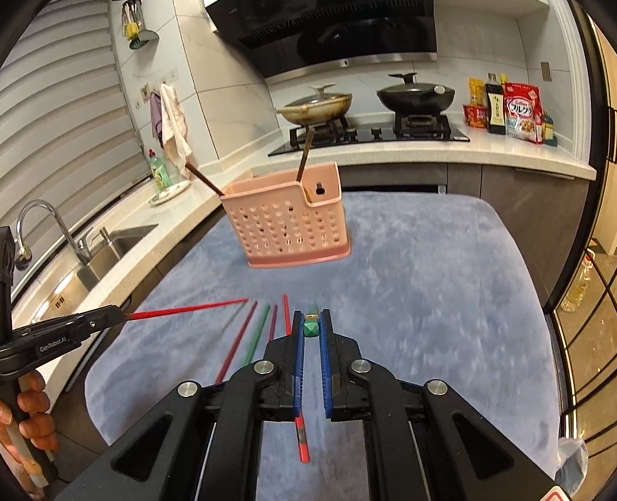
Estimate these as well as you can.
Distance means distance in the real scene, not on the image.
point-to-point distance the point at (212, 305)–the point at (346, 210): 0.341 m
depth at the point at (400, 131): 0.823 m
depth at the point at (485, 265): 0.311 m
the point at (346, 210) z distance from camera: 0.541 m
lens-to-point at (212, 305) distance: 0.381 m
the point at (407, 368) camera range: 0.231 m
the point at (408, 256) vs the point at (290, 429) closest: the point at (290, 429)
